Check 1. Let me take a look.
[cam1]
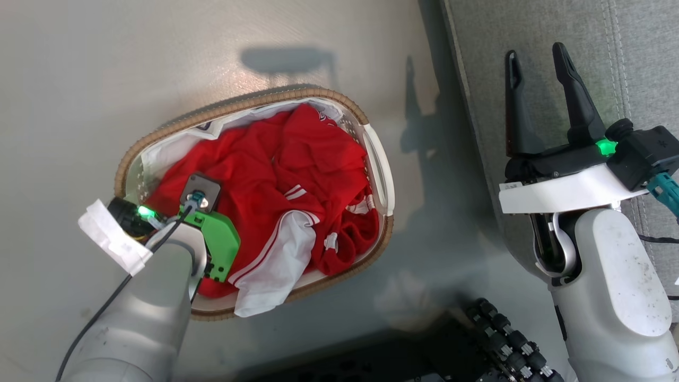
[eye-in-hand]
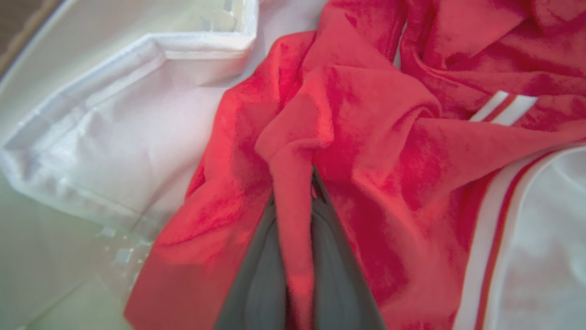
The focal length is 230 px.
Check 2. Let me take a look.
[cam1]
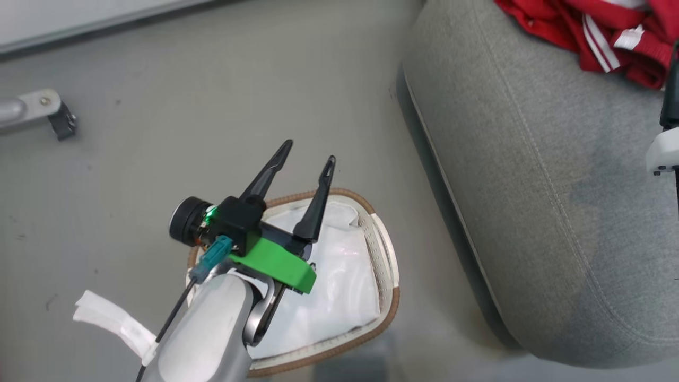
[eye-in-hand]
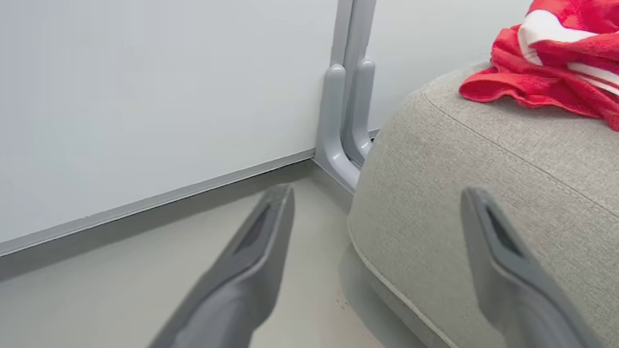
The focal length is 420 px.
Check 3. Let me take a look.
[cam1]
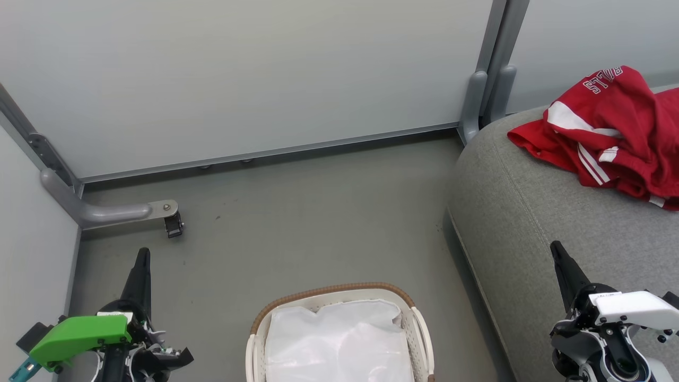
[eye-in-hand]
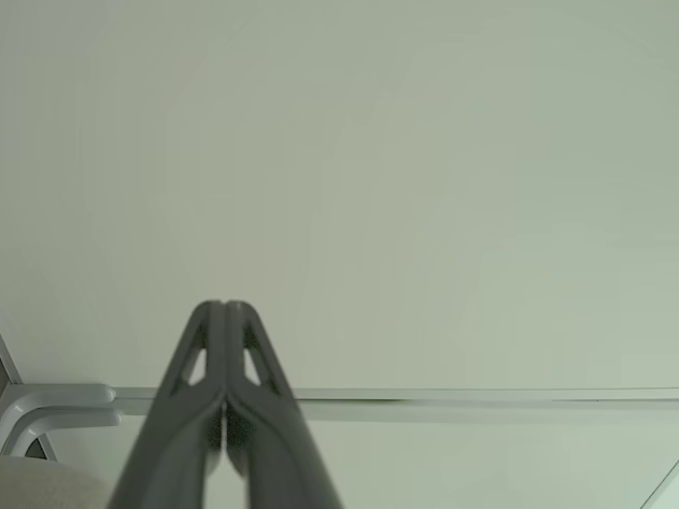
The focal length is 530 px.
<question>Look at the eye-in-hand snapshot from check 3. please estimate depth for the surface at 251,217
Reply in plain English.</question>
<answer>The camera is 65.5 cm from the surface at 251,217.</answer>
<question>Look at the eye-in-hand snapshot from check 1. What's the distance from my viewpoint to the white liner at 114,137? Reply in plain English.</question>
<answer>Roughly 8.2 cm.</answer>
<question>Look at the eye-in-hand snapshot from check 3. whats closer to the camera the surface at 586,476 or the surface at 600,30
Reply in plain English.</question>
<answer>The surface at 600,30.</answer>
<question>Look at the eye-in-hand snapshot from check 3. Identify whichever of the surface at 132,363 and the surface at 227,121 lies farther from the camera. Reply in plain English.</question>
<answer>The surface at 132,363 is farther.</answer>
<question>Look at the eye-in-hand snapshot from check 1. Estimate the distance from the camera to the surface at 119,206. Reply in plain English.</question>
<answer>Maybe 9.1 cm.</answer>
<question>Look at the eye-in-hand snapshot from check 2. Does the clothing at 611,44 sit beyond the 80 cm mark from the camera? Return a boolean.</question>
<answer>False</answer>
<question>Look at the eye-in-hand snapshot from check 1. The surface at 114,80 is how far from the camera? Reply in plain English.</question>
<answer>Close to 7.4 cm.</answer>
